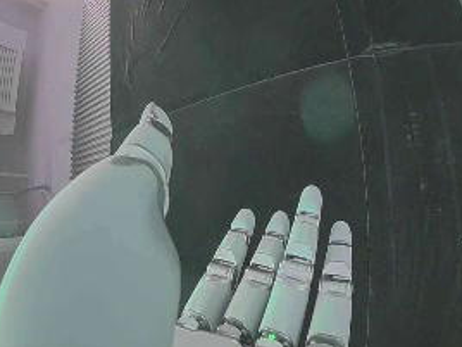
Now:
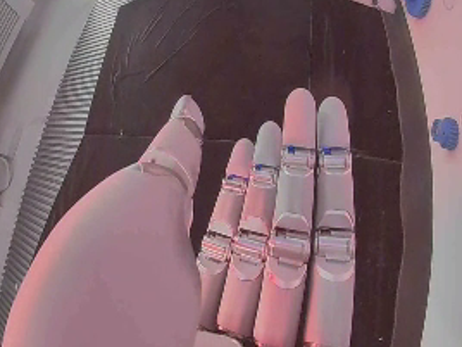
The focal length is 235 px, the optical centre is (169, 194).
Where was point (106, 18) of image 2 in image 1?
[99, 11]
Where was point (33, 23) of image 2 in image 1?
[32, 51]
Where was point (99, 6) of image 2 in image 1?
[89, 3]
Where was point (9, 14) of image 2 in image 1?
[6, 54]
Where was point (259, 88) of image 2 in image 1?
[281, 14]
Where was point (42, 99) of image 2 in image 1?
[62, 117]
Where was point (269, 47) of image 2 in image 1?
out of view
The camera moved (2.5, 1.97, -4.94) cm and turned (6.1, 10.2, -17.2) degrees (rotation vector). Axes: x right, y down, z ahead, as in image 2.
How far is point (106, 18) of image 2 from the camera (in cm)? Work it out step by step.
Match in image 1: (99, 11)
Lens distortion: too large to triangulate
Depth ≈ 135.5 cm
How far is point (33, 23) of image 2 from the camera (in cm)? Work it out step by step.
Match in image 1: (32, 51)
Lens distortion: too large to triangulate
Depth ≈ 181.3 cm
